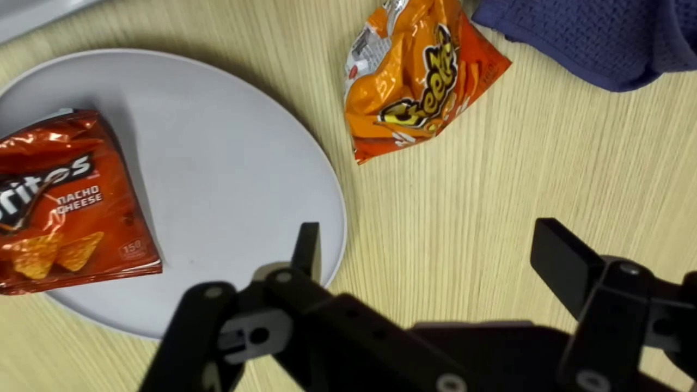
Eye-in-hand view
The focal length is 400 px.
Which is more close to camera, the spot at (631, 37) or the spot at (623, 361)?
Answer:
spot at (623, 361)
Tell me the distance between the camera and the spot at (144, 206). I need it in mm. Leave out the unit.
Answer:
303
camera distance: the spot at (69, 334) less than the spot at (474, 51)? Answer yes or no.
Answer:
no
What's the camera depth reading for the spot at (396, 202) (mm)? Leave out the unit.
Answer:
321
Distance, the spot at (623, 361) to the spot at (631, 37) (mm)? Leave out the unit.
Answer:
211
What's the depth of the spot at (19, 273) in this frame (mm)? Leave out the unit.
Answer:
266
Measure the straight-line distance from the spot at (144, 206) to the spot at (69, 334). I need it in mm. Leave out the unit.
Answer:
183
